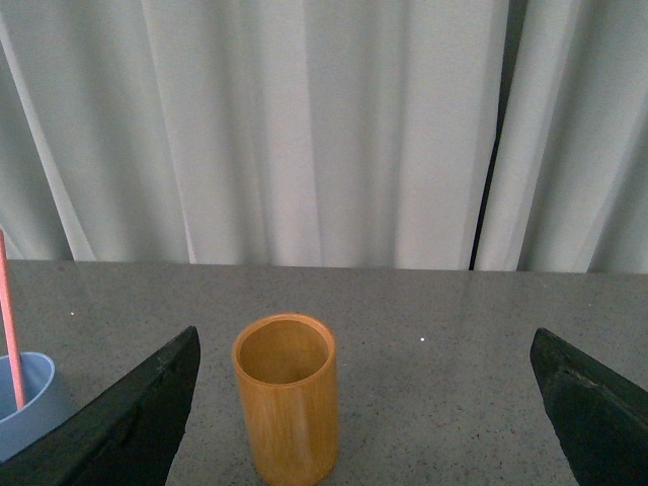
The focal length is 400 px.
Along the gripper's pointing direction, the blue cup lies ahead of the fingertips by 14 centimeters.
Before approaching the blue cup, the arm must first move 23 centimeters left and 20 centimeters down.
